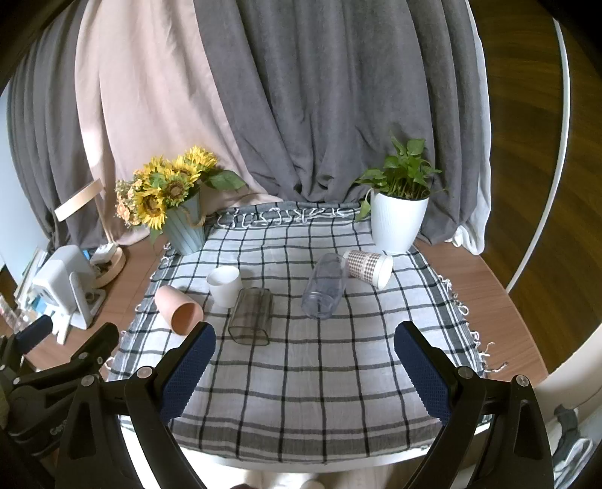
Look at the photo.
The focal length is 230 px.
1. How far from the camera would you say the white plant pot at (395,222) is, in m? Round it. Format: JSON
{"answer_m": 0.49}
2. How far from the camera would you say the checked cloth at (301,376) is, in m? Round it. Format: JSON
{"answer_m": 0.33}
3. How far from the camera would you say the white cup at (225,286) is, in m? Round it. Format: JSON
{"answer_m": 0.41}
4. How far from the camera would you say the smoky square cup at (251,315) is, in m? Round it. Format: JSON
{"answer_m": 0.40}
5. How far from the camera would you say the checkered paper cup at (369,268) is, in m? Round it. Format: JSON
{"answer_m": 0.44}
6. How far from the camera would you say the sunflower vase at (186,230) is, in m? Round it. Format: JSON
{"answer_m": 0.55}
